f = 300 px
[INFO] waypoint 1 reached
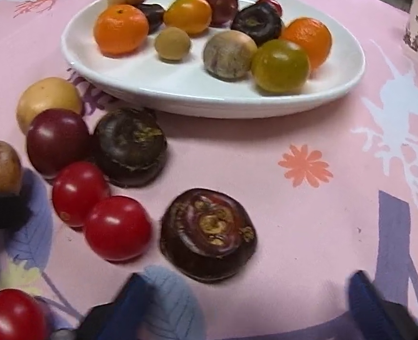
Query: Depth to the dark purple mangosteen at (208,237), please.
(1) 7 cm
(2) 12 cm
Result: 2
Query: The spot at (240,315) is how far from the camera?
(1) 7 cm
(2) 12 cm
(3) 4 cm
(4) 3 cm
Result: 2
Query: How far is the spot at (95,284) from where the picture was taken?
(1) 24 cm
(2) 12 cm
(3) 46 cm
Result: 2
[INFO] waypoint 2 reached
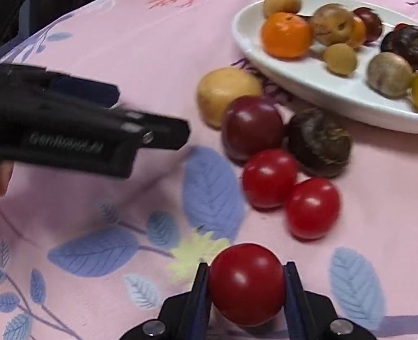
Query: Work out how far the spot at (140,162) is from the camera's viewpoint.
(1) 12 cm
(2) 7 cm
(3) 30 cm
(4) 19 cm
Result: 4
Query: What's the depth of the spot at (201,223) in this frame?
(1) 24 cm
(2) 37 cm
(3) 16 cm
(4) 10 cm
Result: 3
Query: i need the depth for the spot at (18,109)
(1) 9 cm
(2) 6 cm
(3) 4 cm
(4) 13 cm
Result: 1
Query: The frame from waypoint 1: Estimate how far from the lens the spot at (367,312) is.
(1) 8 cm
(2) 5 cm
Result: 1
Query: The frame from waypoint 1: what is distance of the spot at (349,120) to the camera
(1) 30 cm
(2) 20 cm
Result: 2
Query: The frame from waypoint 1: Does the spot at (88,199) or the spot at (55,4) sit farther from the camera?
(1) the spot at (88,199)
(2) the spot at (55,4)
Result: 2
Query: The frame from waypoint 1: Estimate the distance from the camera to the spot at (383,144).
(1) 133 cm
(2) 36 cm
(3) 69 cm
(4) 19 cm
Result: 4
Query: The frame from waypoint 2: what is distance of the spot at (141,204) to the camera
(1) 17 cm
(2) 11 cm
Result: 1
